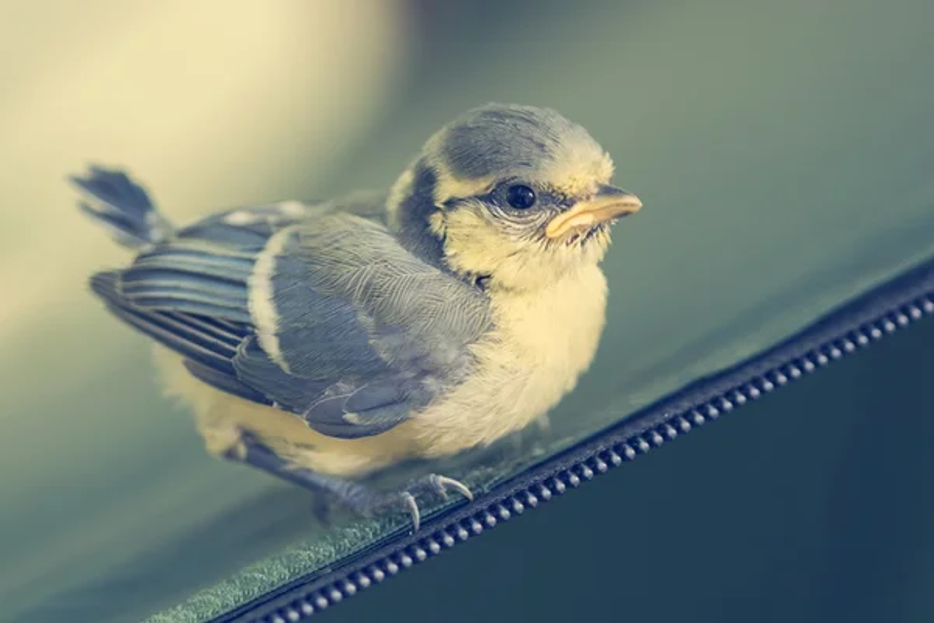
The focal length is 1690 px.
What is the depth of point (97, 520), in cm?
20.2
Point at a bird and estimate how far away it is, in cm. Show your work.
Location: (379, 304)
Edge pixels: (154, 355), (640, 206)
Span in the image = √((640 - 154)² + (355 - 206)²) = 508 px
Physical span ≈ 5.5 cm
Depth = focal length · physical span / span in the image = 1690 · 5.5 / 508 = 18.3 cm
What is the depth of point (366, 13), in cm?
22.9
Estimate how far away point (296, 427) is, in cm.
18.5
